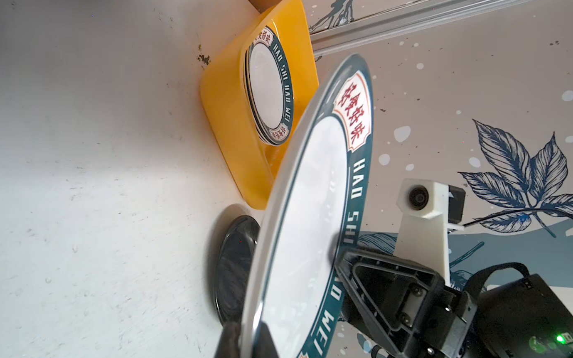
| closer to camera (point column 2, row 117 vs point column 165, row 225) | point column 2, row 117 |
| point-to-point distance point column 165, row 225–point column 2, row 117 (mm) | 160 |
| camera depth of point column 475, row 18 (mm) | 602 |
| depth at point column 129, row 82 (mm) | 240 |
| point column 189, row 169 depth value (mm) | 314 |
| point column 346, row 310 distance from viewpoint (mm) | 257 |
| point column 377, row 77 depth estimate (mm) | 664 |
